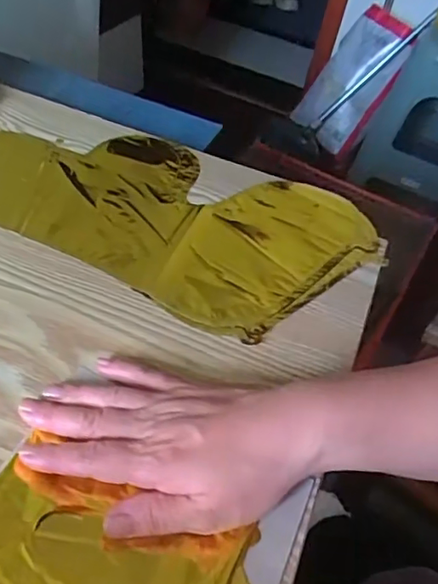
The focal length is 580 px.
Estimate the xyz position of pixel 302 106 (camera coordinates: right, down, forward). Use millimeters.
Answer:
(325, -725, 2241)

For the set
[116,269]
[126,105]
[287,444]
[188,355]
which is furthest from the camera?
[126,105]

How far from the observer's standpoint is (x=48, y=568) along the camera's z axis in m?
0.295

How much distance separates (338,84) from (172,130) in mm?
1763

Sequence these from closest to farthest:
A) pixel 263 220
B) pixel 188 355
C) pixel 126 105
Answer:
pixel 188 355
pixel 263 220
pixel 126 105

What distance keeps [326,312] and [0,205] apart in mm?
289

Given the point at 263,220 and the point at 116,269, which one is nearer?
the point at 116,269

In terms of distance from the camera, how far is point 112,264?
0.464 metres

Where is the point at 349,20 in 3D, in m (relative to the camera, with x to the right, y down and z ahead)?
(0.539, -1.125, 2.364)

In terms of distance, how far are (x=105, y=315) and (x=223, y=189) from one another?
19.3cm

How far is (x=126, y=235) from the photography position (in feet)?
1.620

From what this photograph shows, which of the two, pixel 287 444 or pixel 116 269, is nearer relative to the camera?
pixel 287 444

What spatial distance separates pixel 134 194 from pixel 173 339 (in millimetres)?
174

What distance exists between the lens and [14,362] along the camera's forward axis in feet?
1.264

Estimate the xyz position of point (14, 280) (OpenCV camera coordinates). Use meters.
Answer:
(-0.157, -0.009, 0.435)

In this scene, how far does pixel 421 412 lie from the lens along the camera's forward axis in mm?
344

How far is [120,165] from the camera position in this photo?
0.563 meters

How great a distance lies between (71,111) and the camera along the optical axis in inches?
24.10

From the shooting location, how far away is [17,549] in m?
0.297

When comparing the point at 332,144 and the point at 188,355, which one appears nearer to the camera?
the point at 188,355

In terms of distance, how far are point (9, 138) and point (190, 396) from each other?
349 mm

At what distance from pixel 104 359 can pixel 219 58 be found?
102.19 inches

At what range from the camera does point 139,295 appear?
44.3 centimetres
